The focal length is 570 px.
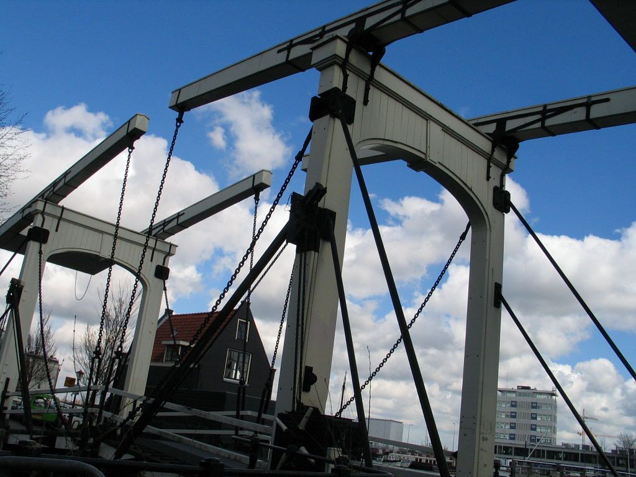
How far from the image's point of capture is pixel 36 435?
9484 mm

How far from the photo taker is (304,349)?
4598mm

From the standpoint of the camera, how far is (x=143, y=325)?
36.9 feet

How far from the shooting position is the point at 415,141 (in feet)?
19.1

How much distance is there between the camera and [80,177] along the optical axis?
32.8 ft

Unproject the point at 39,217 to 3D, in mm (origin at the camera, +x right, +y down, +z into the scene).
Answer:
(-5028, -376, 10297)

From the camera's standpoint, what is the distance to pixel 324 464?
4.20 metres

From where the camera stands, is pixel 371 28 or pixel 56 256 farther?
pixel 56 256

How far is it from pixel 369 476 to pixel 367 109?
342 centimetres

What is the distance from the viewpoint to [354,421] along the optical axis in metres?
4.46

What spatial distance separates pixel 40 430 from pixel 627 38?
9.85m

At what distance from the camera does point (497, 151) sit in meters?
6.80

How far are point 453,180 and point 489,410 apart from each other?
2.47 metres

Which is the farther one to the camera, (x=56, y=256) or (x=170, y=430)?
(x=56, y=256)

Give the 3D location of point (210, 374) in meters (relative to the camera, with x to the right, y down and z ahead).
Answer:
(-4.80, 6.08, 25.56)

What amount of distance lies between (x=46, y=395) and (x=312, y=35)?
13.9 metres

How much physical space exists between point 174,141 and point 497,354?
476 cm

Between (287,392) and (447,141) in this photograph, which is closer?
(287,392)

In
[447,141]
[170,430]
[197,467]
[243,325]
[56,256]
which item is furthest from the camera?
[243,325]

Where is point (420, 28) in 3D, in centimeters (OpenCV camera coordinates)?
(93, -191, 518)

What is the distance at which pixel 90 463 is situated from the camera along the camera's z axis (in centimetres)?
224

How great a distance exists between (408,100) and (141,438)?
642 cm

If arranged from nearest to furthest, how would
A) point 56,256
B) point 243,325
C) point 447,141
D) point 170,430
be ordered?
point 447,141
point 170,430
point 56,256
point 243,325
